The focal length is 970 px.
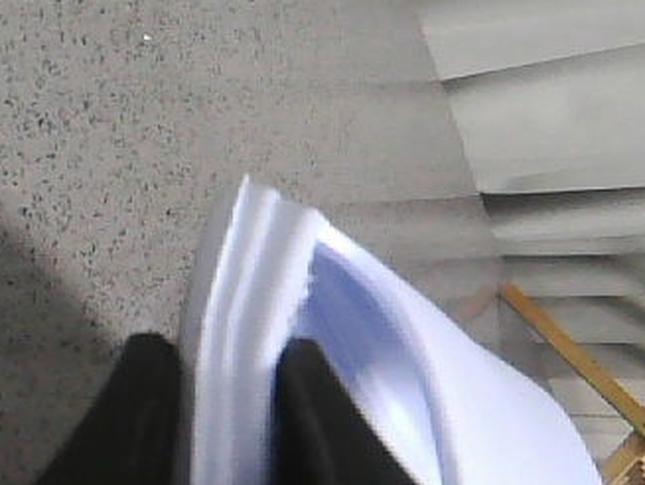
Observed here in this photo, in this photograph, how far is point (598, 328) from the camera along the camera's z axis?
1.285 metres

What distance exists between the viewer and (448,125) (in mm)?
888

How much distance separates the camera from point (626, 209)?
106.1 cm

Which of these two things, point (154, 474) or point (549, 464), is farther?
point (549, 464)

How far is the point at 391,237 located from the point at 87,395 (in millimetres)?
384

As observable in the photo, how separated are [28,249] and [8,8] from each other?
7.0 centimetres

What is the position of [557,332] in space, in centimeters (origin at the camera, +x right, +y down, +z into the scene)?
(24.2, 9.0, 106.3)

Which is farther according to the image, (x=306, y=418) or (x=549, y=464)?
(x=549, y=464)

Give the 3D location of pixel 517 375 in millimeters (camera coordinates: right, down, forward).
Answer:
(34, 23, 182)

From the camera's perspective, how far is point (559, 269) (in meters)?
1.184

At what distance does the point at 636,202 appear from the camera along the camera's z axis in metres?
1.049

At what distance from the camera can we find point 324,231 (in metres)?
0.141

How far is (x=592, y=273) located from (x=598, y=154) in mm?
250

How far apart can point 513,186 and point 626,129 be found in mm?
140

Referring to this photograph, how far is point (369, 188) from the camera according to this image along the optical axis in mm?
626

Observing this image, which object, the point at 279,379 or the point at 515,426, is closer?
the point at 279,379

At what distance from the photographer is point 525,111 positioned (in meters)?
0.919

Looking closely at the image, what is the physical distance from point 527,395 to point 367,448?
0.094 m

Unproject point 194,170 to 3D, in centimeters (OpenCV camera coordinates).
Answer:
(-5.1, -2.8, 38.3)

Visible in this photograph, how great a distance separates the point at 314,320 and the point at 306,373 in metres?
0.049

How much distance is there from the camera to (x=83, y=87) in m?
0.307

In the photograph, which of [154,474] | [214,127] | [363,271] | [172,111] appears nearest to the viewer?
[154,474]

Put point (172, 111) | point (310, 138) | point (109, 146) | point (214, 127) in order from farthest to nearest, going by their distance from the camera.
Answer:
point (310, 138)
point (214, 127)
point (172, 111)
point (109, 146)
